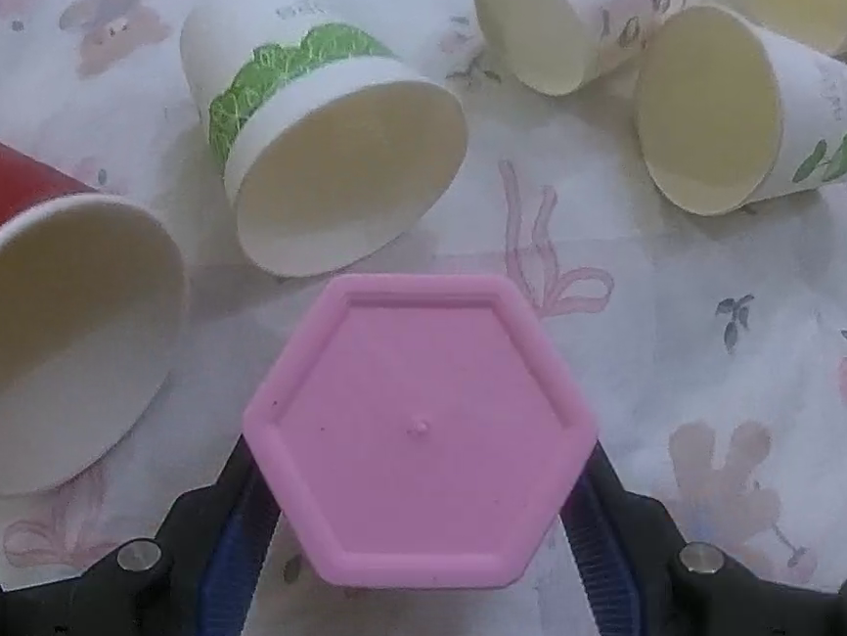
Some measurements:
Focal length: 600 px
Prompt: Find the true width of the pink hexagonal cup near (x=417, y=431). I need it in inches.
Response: 2

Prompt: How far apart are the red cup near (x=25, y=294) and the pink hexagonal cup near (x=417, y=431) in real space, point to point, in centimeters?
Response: 9

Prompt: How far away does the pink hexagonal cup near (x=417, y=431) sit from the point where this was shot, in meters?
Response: 0.08

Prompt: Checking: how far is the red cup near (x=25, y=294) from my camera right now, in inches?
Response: 4

